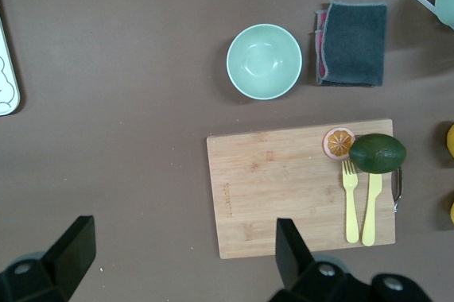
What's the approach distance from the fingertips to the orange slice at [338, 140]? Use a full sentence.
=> Ignoring sideways offset, the orange slice at [338, 140] is ahead of the fingertips along the gripper's pointing direction by 37.4 centimetres.
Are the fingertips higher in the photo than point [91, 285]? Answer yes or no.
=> Yes.
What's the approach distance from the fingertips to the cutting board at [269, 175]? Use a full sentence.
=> Ignoring sideways offset, the cutting board at [269, 175] is ahead of the fingertips along the gripper's pointing direction by 38.6 centimetres.
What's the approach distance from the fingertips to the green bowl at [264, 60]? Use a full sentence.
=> Ignoring sideways offset, the green bowl at [264, 60] is ahead of the fingertips along the gripper's pointing direction by 38.1 centimetres.
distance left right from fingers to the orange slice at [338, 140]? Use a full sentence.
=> In the left-right direction, the orange slice at [338, 140] is displaced from the claw by 24.3 centimetres to the right.
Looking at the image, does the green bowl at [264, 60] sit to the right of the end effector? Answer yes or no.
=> Yes.
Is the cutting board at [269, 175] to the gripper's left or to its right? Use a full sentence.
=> To center on the cutting board at [269, 175], the arm must translate right.
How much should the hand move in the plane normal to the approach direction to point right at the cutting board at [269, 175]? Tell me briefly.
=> Go 12.4 centimetres to the right and 9.8 centimetres down.
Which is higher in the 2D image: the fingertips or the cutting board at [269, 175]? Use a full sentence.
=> The cutting board at [269, 175] is higher in the 2D image.
